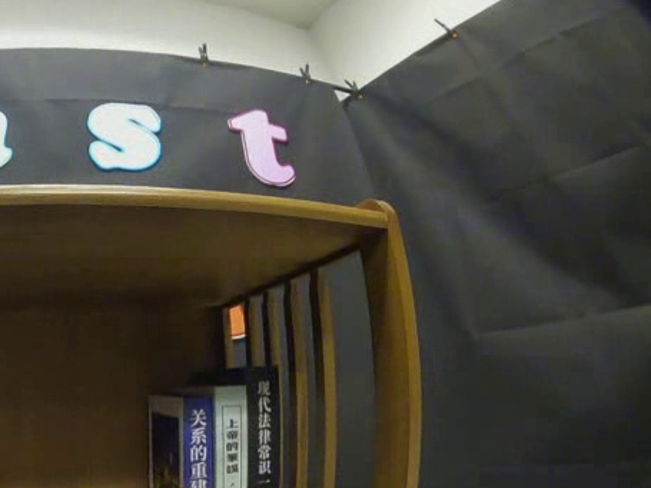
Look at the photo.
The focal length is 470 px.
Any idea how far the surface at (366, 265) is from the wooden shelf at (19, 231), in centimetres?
25.6
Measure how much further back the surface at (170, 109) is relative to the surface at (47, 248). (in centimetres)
88.4
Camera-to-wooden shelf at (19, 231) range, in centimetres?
25.7
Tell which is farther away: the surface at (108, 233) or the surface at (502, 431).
surface at (502, 431)
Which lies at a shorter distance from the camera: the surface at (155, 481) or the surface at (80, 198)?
surface at (80, 198)
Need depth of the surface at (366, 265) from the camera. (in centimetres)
37.4
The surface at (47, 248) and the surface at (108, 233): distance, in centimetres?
5.2
